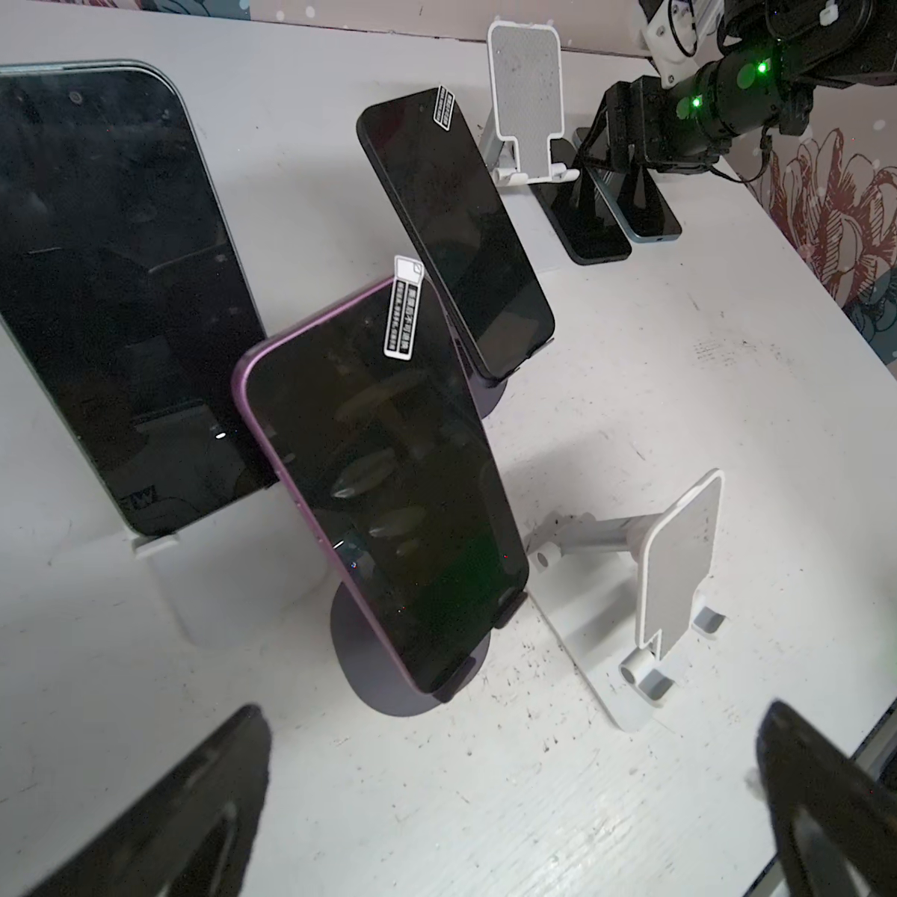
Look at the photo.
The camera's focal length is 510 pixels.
the purple-edged phone at column 387, row 498 horizontal side vs hand: left
the round dark stand at column 362, row 675 horizontal side vs hand: left
approach-axis distance from the gripper tips to the purple-edged phone at column 387, row 498 (centimeters): 8
